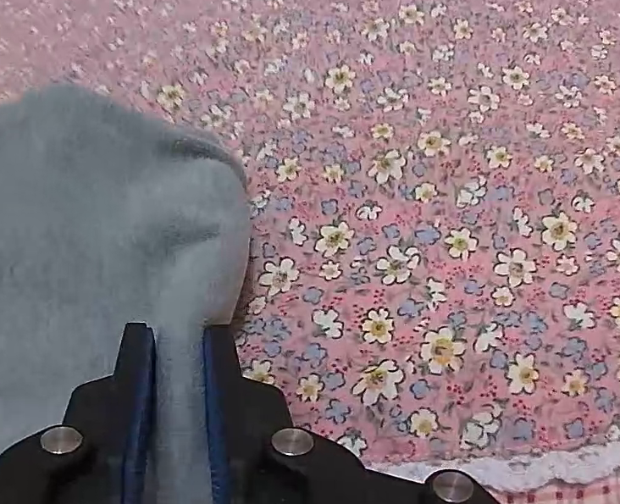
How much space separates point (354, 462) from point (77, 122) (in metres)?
0.13

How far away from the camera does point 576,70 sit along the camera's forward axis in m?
0.16

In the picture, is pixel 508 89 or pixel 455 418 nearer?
pixel 455 418

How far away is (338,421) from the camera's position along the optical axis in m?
0.11

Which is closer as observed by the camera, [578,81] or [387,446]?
[387,446]

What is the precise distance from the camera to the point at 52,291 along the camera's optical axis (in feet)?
0.42

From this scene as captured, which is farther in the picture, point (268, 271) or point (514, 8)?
point (514, 8)

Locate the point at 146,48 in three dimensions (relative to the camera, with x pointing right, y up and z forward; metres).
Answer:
(-0.071, 0.091, 0.209)

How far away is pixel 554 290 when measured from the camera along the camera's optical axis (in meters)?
0.12

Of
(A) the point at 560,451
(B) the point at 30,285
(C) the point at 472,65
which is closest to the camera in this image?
(A) the point at 560,451

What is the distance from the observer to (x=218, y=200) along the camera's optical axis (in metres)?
0.13

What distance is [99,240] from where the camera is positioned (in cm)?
13.3

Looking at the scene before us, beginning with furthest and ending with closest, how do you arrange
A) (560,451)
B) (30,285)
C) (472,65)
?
(472,65)
(30,285)
(560,451)

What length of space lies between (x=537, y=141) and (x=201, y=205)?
0.333ft

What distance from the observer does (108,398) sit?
3.32 inches

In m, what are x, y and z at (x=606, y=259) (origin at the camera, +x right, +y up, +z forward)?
(0.080, -0.004, 0.121)

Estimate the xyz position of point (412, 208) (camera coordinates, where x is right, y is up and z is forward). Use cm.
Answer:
(2.8, 1.1, 13.9)

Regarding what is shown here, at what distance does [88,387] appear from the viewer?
0.283 ft

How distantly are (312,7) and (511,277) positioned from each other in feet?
0.47

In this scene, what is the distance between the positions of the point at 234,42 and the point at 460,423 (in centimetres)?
16.7

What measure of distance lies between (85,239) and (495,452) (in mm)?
119

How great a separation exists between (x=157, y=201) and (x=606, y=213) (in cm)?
12.6

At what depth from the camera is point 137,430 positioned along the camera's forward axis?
0.258ft
